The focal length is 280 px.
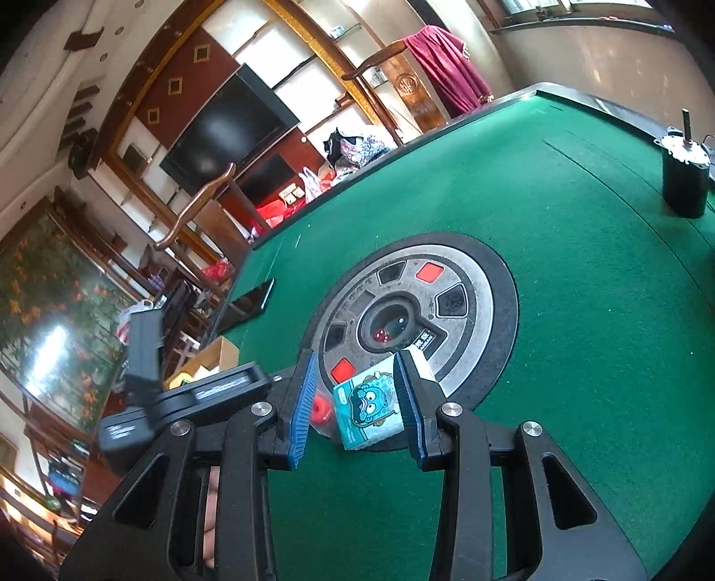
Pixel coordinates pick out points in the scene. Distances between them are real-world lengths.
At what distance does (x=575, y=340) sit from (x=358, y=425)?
16.0 centimetres

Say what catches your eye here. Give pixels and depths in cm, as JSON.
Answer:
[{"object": "tissue pack", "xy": [369, 409], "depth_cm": 18.1}]

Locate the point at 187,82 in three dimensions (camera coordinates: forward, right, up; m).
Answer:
(1.462, -1.384, 1.732)

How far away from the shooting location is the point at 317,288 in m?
0.373

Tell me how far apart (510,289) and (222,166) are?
2.394 m

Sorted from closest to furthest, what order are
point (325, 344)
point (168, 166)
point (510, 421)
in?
point (510, 421), point (325, 344), point (168, 166)

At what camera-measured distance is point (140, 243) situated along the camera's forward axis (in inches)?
101.58

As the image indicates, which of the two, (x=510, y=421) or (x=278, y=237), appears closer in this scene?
(x=510, y=421)

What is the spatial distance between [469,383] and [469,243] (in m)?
0.138

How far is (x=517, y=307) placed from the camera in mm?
179

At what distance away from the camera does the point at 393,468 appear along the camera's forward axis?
0.160 meters

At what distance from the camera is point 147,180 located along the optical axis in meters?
2.074

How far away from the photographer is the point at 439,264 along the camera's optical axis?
0.256 m

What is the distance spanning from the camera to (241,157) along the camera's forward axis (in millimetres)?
1910

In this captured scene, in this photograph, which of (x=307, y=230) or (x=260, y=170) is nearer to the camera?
(x=307, y=230)

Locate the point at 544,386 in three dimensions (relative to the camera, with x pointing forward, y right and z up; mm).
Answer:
(133, 118, -58)

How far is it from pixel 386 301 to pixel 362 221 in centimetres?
19.0

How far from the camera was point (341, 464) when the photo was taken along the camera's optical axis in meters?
0.184
